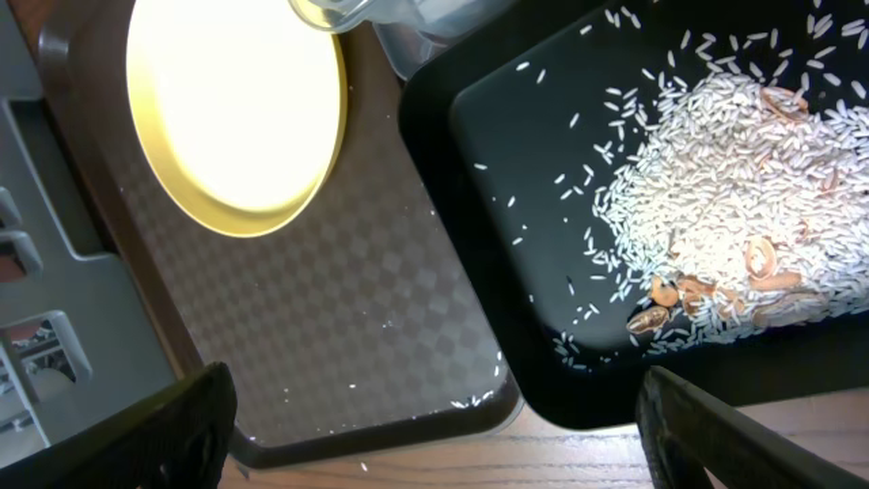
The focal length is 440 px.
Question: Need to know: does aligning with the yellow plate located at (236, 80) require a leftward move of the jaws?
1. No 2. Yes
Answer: 2

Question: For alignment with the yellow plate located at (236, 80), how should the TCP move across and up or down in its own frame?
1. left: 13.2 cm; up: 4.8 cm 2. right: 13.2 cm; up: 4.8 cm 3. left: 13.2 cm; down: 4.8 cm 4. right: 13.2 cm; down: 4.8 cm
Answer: 1

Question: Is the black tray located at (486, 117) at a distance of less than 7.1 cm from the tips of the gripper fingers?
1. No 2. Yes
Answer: 1

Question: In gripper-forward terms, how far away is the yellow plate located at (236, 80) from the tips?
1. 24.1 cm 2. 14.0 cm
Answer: 1

